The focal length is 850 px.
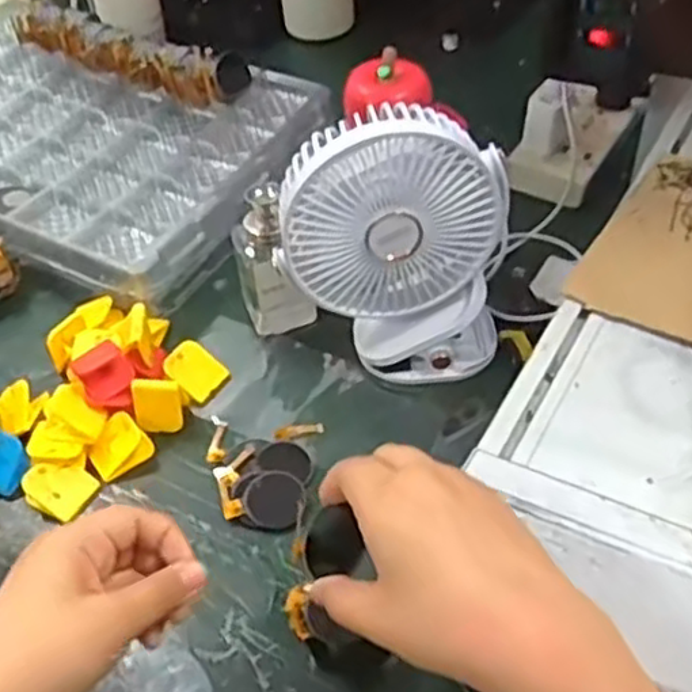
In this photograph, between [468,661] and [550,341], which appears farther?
[550,341]

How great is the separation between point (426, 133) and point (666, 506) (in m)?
0.28

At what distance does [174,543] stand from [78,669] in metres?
0.07

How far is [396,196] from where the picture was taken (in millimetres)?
562

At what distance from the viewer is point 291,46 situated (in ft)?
3.46

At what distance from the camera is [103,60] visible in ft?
2.89

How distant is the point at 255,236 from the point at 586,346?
284 mm

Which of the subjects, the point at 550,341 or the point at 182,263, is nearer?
the point at 550,341

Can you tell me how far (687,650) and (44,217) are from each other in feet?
2.06

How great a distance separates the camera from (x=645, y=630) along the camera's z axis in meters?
0.36

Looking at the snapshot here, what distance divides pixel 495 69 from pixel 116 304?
21.25 inches

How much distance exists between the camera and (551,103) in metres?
0.76

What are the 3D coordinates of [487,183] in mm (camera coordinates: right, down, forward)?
(92, -104, 564)

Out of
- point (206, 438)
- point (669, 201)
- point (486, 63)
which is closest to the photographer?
point (669, 201)

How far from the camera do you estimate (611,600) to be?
370 millimetres

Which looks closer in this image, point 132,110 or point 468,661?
point 468,661

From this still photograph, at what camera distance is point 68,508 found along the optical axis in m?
0.59

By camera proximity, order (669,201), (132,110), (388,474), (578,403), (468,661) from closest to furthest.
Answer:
(468,661)
(388,474)
(578,403)
(669,201)
(132,110)

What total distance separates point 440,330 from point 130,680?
332 mm

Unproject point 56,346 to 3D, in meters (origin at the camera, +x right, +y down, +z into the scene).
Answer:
(-0.225, 0.001, 0.660)

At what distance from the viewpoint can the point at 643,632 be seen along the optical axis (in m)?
0.36

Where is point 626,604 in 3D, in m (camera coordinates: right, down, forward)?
(0.124, 0.115, 0.368)

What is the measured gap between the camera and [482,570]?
0.31 meters
